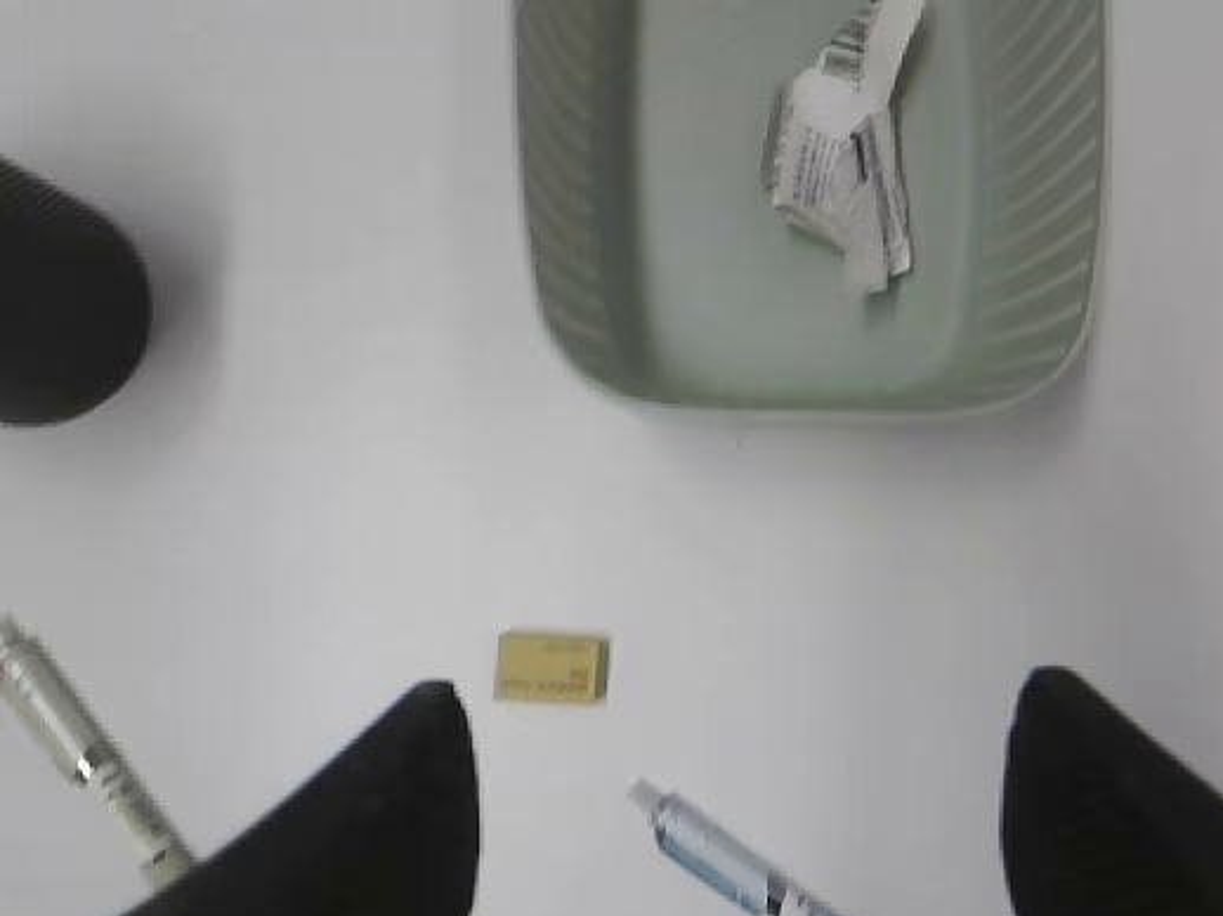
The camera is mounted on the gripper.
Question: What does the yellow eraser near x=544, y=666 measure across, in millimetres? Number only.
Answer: 21

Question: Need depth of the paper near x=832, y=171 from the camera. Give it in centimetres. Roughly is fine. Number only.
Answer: 38

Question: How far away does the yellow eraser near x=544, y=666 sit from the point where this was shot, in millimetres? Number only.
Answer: 367

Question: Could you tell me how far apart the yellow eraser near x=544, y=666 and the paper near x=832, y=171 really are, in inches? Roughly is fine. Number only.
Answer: 7

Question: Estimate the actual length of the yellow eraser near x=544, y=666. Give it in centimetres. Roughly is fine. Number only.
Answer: 3

